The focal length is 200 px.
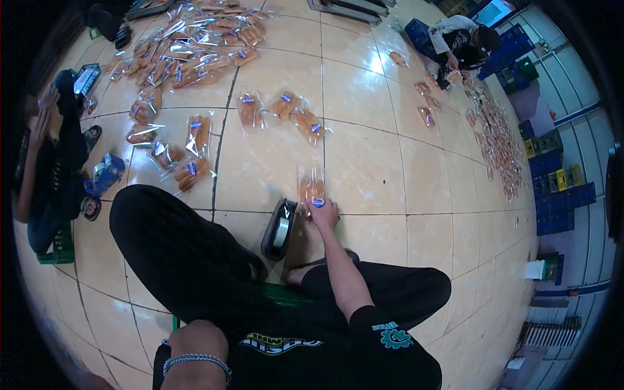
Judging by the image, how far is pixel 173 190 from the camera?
1.836 ft

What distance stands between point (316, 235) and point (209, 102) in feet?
2.213

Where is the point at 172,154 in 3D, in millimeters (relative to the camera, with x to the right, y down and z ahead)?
(-527, -138, 572)

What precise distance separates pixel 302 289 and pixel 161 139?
2.418 ft

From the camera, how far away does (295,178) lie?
2.398 ft

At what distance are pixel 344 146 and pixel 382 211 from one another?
31.9cm

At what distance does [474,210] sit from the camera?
42.49 inches

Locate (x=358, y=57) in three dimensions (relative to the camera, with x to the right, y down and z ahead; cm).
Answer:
(24.3, -80.4, 97.5)

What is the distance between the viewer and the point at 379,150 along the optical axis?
0.871 metres

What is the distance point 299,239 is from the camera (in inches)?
27.56

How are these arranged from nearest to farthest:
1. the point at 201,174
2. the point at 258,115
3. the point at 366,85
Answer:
the point at 201,174, the point at 258,115, the point at 366,85

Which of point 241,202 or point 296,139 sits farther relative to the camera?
point 296,139

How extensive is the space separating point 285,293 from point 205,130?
632mm

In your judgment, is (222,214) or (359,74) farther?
(359,74)

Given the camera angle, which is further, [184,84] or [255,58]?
[255,58]

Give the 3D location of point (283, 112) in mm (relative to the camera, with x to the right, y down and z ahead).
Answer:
(-136, -319, 743)

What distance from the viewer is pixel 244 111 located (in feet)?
2.246

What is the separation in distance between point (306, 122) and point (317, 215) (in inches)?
14.73

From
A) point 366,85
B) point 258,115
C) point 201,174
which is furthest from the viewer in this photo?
point 366,85

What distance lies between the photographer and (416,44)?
1259 millimetres

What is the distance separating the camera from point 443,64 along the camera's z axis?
110.4cm

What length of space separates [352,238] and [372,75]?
2.936 ft

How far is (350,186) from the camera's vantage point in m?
0.793
